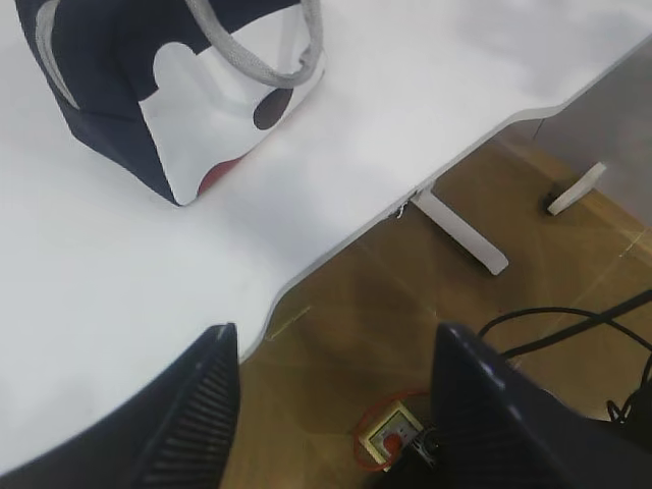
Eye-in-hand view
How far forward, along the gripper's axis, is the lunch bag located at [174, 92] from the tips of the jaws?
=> Approx. 285 millimetres.
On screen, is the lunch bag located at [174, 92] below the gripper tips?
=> No.
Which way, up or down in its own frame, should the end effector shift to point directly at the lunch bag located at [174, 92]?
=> Shift up.
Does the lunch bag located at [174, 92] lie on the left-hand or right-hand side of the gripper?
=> Easy: left.
